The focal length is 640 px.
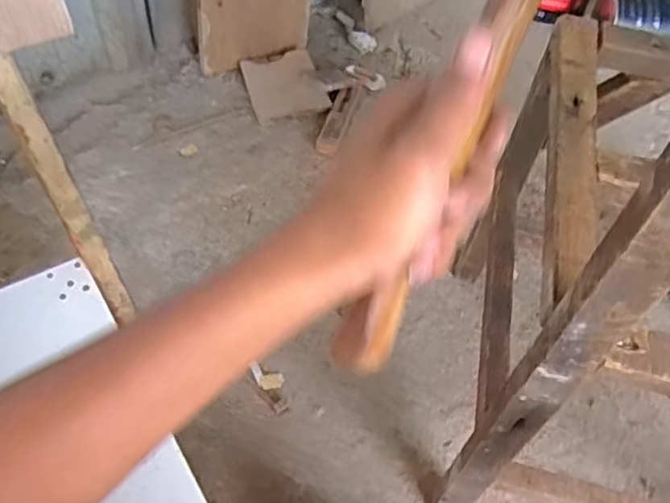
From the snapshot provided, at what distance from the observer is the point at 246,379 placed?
0.698 m

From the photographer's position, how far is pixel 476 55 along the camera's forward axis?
0.254 metres

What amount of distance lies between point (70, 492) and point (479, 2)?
104.6cm

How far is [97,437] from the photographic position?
248 millimetres

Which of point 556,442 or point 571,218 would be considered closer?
point 571,218

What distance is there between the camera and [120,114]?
917 millimetres

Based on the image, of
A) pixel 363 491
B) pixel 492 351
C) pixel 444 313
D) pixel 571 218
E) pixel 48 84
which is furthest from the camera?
pixel 48 84

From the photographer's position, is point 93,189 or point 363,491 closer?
point 363,491

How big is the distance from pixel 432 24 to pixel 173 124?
457mm

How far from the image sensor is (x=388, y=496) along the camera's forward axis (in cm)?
65.3

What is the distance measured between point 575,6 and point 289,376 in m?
0.775

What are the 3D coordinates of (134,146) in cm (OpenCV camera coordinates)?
(-28.1, -14.7, 88.7)

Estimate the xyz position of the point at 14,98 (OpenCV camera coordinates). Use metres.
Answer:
(-0.219, -0.104, 0.434)

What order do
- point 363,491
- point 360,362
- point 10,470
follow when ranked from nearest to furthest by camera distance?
1. point 10,470
2. point 360,362
3. point 363,491

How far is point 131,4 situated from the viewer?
88.1 centimetres

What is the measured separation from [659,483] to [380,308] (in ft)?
1.829

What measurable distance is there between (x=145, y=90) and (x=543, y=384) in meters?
0.772

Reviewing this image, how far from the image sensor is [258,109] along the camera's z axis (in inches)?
36.55

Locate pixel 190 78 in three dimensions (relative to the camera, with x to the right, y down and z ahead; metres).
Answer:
(-0.218, -0.261, 0.960)

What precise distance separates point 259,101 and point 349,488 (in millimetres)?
559

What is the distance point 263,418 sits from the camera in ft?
2.230

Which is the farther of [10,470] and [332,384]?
[332,384]

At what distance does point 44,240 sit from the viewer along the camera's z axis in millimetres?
807
